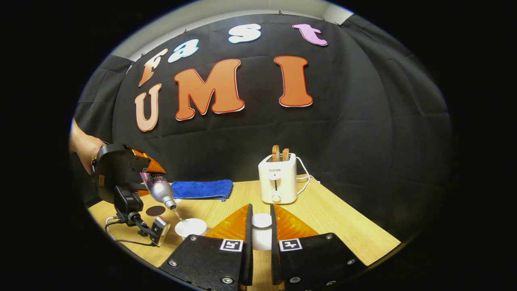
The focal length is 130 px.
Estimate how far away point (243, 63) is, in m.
0.479
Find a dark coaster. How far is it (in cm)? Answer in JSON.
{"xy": [158, 209], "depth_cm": 34.2}
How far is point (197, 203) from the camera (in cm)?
42.9
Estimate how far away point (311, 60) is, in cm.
45.3
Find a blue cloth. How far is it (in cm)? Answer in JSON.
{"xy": [187, 190], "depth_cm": 51.3}
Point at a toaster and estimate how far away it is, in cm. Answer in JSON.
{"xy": [277, 172], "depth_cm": 37.2}
